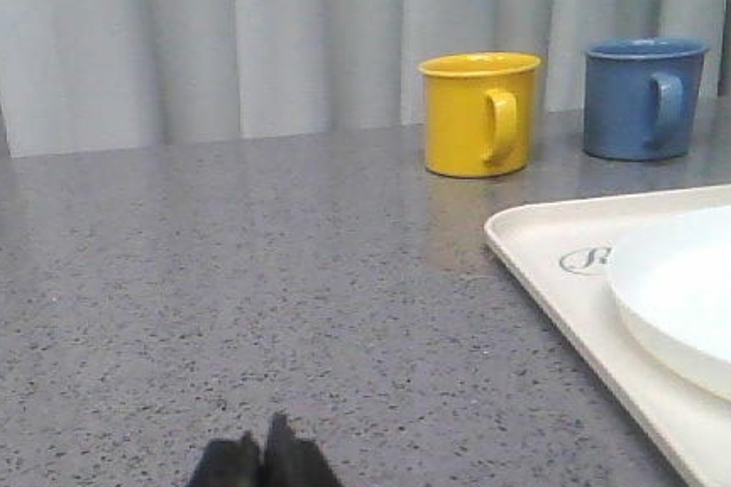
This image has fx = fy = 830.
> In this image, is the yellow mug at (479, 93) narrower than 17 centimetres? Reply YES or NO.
YES
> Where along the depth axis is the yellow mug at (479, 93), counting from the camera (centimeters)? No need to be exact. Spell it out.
fifty-two centimetres
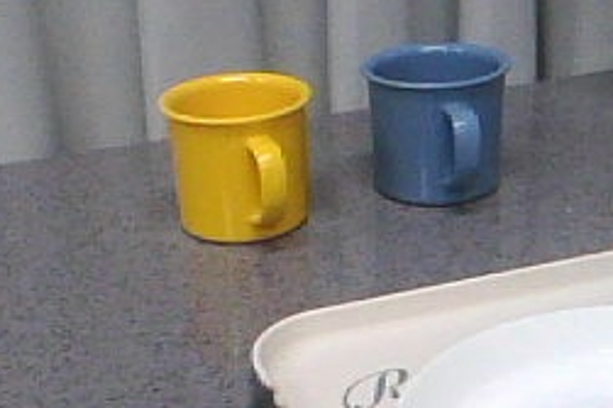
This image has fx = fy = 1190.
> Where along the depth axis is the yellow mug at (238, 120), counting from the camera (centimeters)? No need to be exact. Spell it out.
fifty-eight centimetres
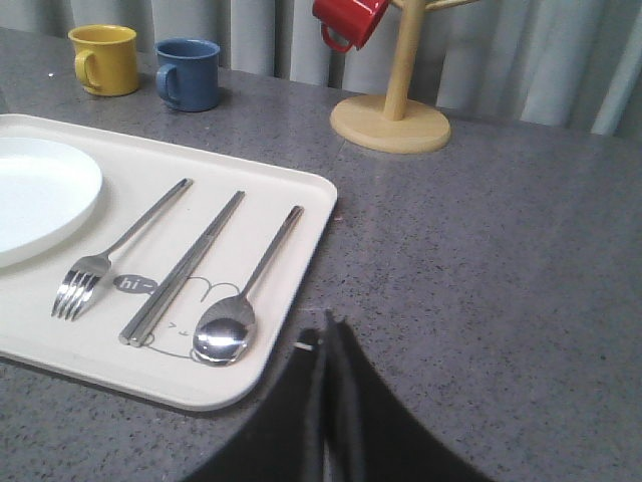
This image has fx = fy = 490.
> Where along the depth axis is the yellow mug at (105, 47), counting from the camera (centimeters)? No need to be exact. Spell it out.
fifty-nine centimetres
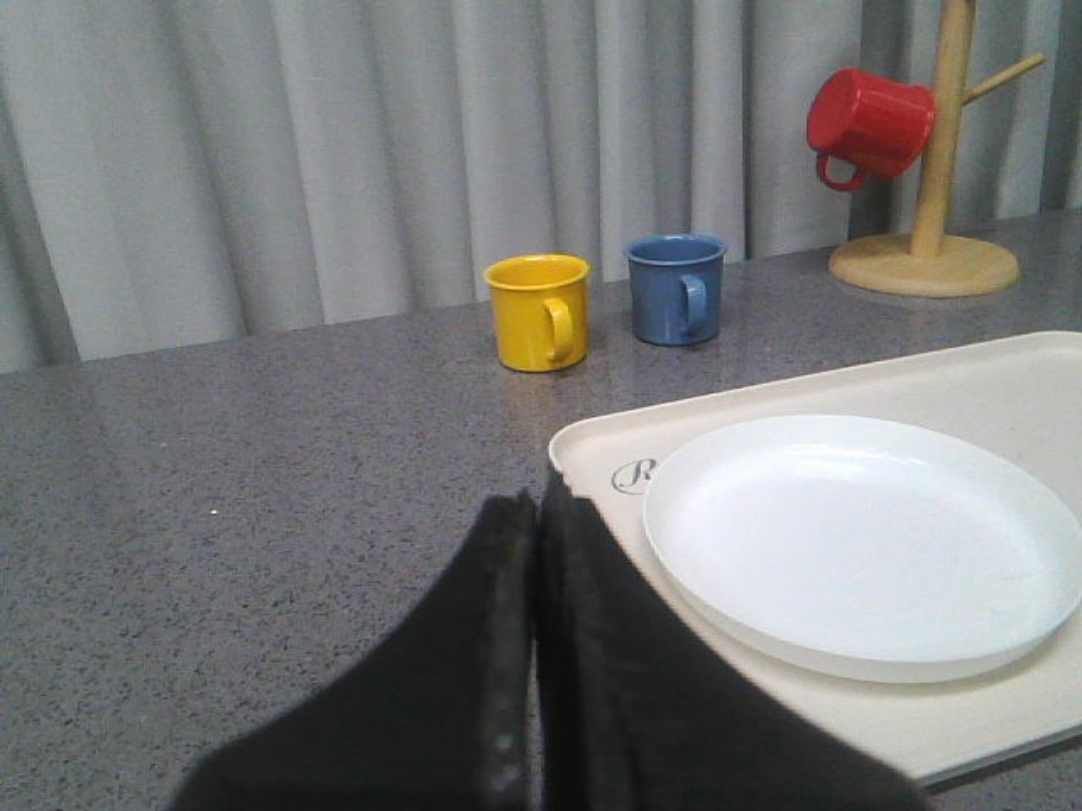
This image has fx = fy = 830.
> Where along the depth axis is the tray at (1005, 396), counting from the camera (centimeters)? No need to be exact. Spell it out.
fifty-two centimetres
